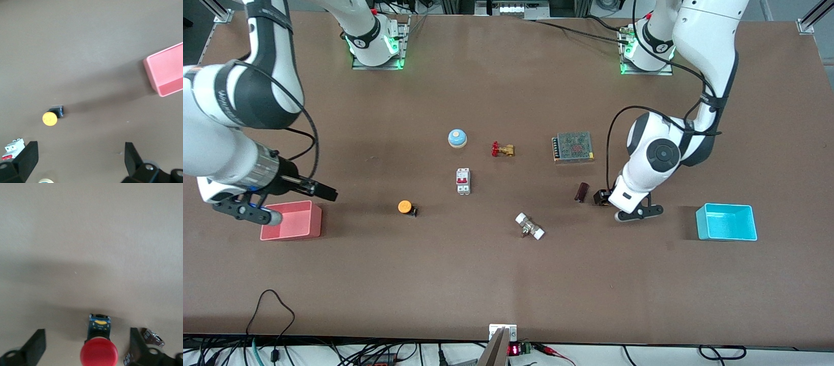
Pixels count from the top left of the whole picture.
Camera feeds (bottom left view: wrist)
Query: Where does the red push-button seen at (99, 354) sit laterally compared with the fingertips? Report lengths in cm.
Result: right: 1.2
